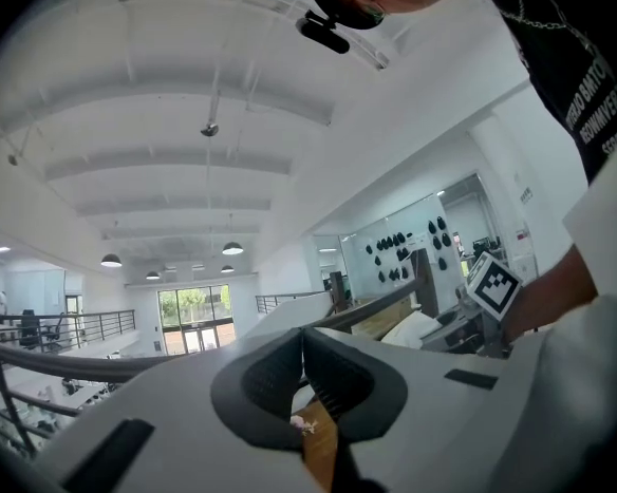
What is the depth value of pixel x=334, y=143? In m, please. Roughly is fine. Maybe 2.09 metres.
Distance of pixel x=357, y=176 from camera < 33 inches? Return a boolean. False
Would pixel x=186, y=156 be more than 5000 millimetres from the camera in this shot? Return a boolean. False
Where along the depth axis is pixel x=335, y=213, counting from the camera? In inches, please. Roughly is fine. The depth is 95 inches.
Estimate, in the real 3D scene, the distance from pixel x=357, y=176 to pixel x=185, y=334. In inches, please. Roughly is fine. They're about 301 inches apart.
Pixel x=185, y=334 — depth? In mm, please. The camera is 4836 millimetres from pixel x=185, y=334.
